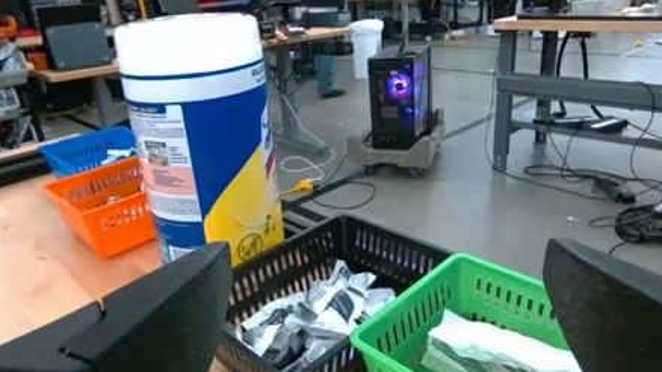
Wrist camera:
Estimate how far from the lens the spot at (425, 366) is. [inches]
11
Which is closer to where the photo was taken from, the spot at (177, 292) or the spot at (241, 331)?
spot at (177, 292)
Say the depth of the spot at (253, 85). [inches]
14
